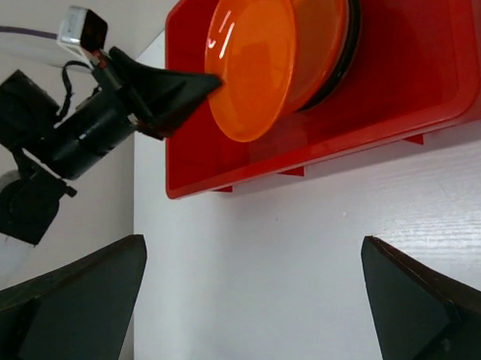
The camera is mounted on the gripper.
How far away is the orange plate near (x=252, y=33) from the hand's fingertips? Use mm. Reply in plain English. The distance from the fingertips to the orange plate near (x=252, y=33) is 280 millimetres.
